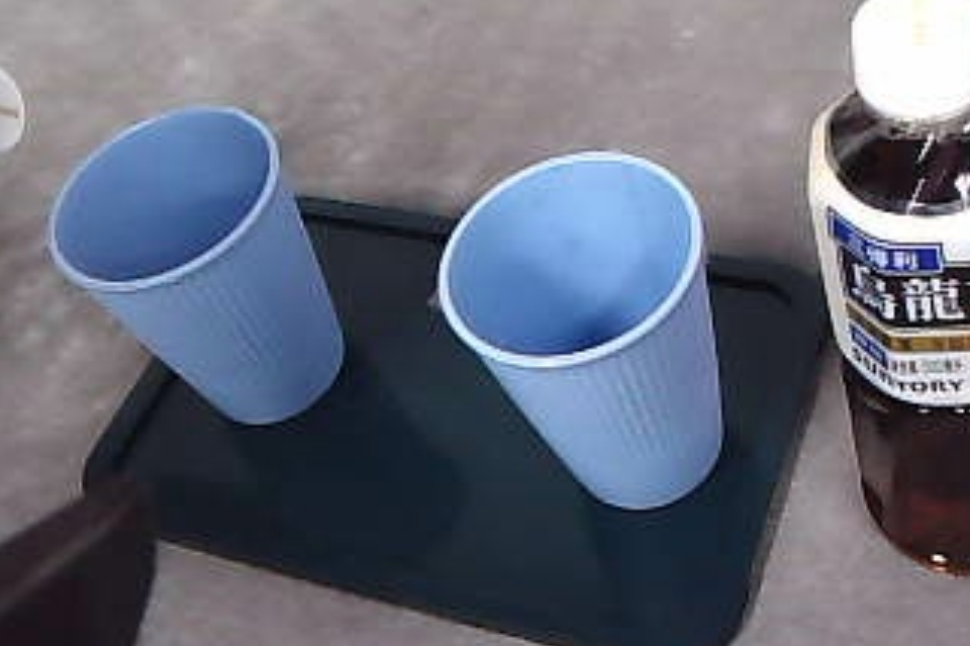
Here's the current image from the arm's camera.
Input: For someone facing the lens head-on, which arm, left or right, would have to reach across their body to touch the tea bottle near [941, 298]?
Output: right
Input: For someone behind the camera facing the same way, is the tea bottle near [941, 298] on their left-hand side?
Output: no
